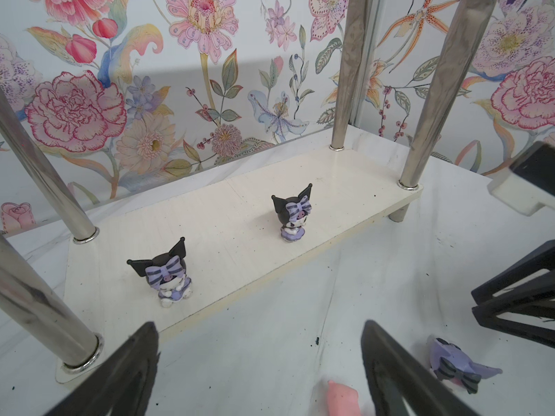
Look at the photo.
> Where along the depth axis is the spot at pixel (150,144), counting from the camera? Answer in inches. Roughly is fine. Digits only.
20
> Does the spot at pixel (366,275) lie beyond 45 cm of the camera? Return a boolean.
False
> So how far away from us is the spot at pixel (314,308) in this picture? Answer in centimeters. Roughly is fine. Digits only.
31
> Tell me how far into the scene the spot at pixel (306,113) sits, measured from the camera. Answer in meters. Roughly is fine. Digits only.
0.74
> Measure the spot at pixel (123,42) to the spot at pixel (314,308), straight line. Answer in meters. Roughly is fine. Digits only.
0.53
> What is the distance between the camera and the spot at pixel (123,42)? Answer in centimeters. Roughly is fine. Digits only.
40
